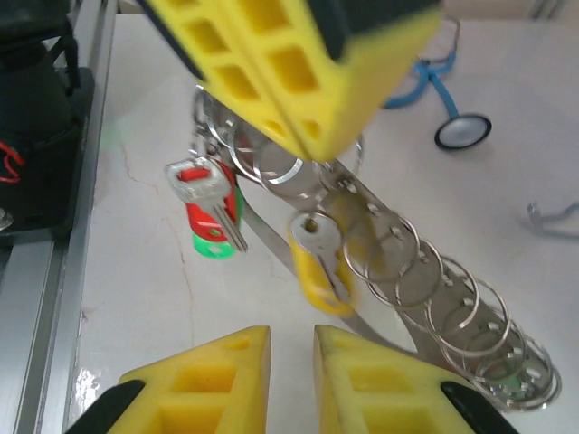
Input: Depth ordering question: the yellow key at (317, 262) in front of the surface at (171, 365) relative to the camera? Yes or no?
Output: no
